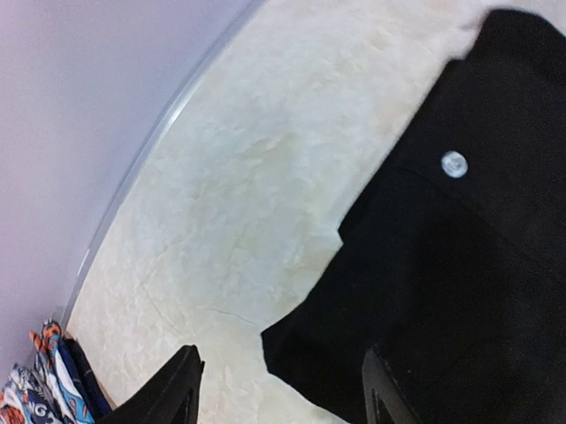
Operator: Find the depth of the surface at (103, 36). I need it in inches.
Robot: Maybe 8.3 inches.
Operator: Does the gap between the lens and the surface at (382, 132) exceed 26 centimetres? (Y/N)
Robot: N.
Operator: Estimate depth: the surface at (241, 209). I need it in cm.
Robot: Close to 22.7 centimetres.
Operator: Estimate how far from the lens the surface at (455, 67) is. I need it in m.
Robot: The depth is 0.174 metres.
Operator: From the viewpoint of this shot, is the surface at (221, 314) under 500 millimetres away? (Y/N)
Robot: Y.
